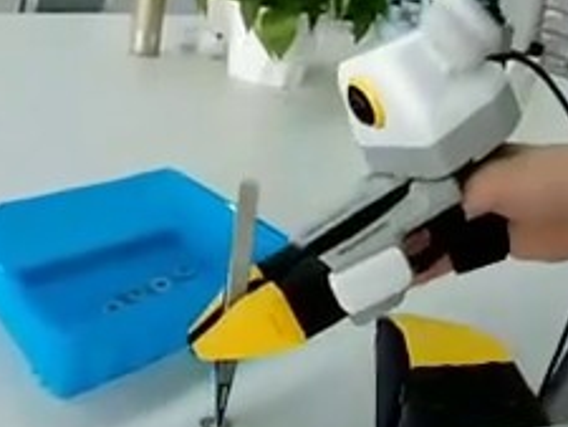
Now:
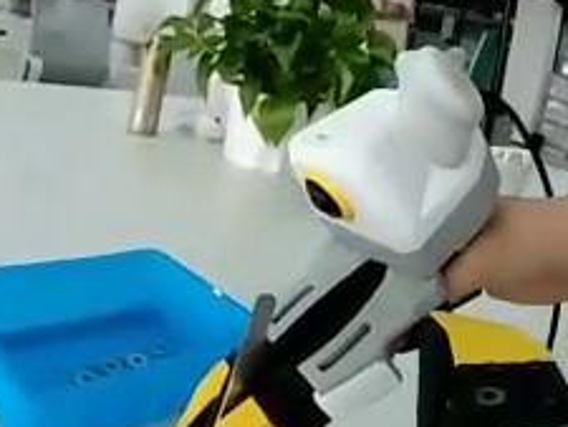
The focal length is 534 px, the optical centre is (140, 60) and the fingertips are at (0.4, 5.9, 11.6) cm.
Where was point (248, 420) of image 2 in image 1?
[274, 344]
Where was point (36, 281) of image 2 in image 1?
[53, 212]
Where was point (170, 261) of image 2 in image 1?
[186, 180]
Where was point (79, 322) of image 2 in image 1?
[100, 250]
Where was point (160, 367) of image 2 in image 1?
[184, 289]
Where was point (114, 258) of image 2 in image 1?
[130, 182]
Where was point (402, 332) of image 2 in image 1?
[420, 223]
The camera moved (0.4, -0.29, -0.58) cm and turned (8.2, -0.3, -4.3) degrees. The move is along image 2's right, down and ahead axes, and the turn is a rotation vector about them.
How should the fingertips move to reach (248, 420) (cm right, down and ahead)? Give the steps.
Match in image 1: (274, 344)
Lens distortion: too large to triangulate
Depth by eye ≈ 17.8 cm
Right of the camera ≈ 4.4 cm
Down from the camera ≈ 14.6 cm
Offset = (right, down, depth) - fingertips = (4.4, 14.6, 17.8) - (0.4, 5.9, 11.6) = (4.0, 8.7, 6.2) cm
Between the fingers? no
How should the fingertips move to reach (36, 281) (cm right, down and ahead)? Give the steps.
Match in image 1: (53, 212)
Lens distortion: too large to triangulate
Depth by eye ≈ 31.9 cm
Right of the camera ≈ -6.7 cm
Down from the camera ≈ 14.2 cm
Offset = (right, down, depth) - fingertips = (-6.7, 14.2, 31.9) - (0.4, 5.9, 11.6) = (-7.1, 8.3, 20.3) cm
Between the fingers? no
